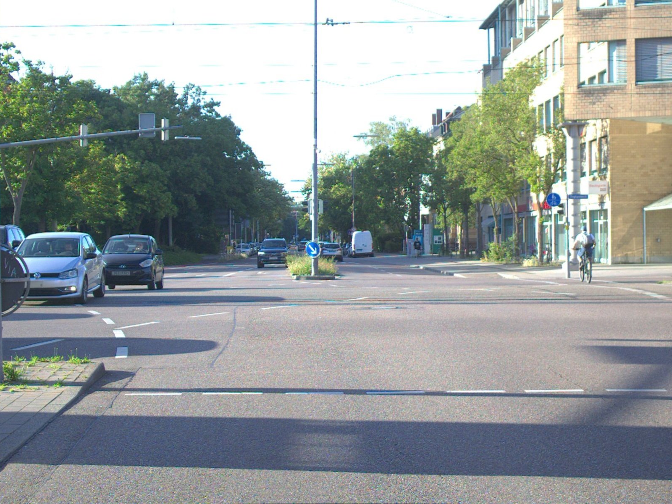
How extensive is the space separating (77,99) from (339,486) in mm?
70684

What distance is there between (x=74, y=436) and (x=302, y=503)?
9.62 ft

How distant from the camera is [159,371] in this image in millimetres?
14850

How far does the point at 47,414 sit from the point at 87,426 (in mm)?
657

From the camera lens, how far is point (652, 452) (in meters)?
9.51

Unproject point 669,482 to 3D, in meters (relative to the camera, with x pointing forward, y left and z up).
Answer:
(8.49, -1.97, -1.35)

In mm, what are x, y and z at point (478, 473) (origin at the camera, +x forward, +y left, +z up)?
(8669, -857, -1326)

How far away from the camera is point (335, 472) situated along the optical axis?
29.0 feet

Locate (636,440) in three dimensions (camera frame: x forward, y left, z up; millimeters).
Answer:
(10114, -2107, -1317)

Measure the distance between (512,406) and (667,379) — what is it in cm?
261

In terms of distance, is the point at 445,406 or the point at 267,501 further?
the point at 445,406

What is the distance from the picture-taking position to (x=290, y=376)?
46.5 ft

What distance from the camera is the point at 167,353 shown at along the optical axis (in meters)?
16.9

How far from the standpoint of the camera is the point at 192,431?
1041 centimetres

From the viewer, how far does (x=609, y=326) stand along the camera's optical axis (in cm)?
2022

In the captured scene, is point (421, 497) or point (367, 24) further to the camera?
point (367, 24)

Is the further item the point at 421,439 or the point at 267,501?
the point at 421,439

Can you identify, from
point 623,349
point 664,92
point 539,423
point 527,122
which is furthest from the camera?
point 527,122

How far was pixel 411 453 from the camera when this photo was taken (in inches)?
377

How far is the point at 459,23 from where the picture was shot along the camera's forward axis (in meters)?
28.7

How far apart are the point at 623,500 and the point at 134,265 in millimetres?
31705

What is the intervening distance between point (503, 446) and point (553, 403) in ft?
7.64

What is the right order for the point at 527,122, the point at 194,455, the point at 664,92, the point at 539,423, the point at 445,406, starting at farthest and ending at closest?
the point at 527,122 > the point at 664,92 > the point at 445,406 > the point at 539,423 > the point at 194,455
